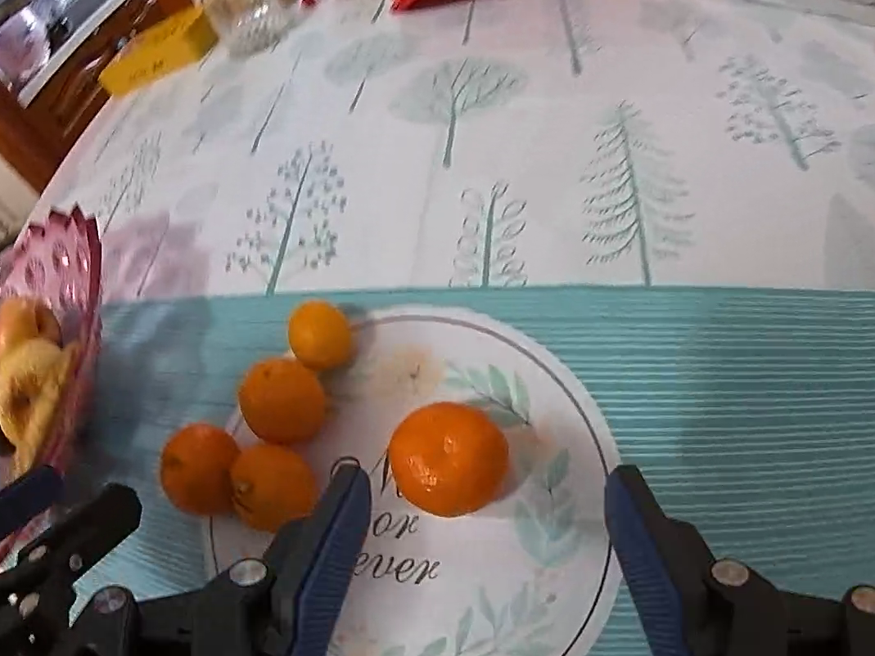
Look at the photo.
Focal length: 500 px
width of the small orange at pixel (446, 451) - 4.5 centimetres
